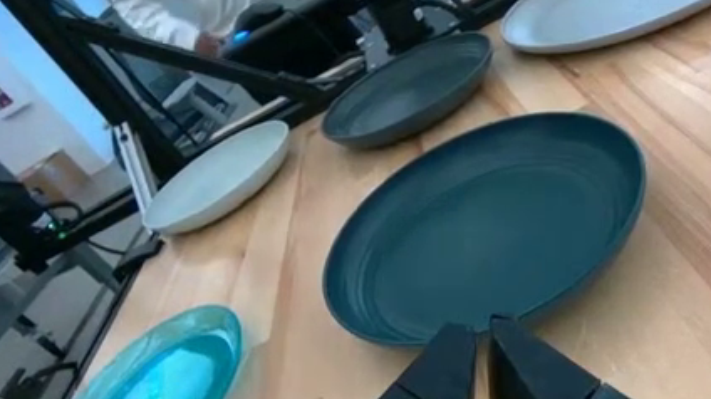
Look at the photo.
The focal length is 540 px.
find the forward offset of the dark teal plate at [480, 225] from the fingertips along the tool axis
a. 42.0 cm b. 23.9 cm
b.
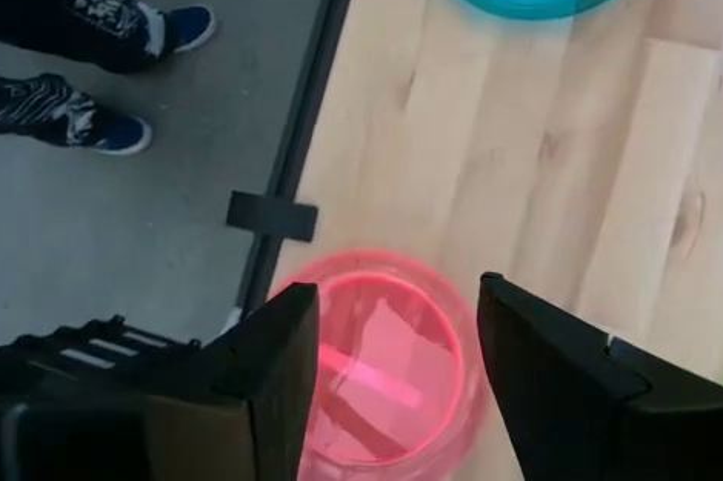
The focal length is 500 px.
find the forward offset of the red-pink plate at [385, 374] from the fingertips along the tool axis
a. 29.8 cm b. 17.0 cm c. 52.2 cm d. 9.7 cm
b.
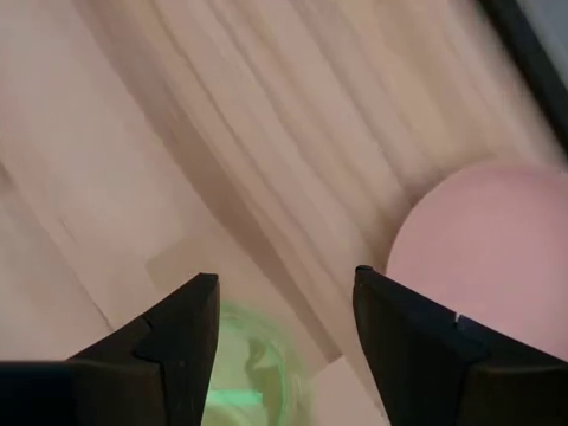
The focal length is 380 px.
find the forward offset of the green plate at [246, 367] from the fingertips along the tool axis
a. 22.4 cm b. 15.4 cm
b.
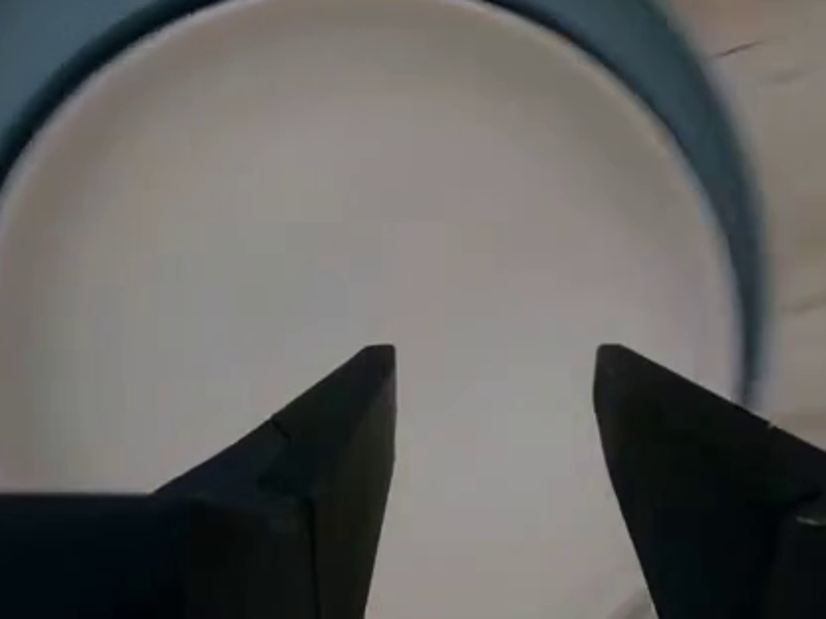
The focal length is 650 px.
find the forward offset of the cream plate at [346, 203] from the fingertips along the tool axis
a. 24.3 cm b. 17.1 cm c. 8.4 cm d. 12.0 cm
c.
